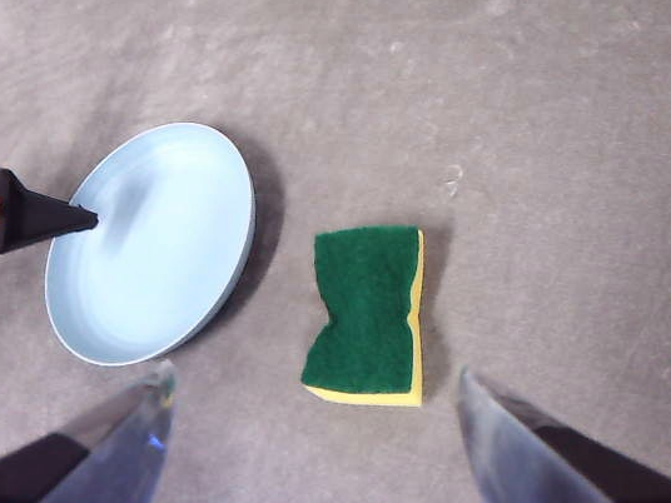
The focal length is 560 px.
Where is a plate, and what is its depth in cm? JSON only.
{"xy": [137, 283], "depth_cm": 44.8}
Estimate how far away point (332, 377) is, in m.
0.30
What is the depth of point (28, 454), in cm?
8.8
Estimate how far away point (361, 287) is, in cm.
32.7
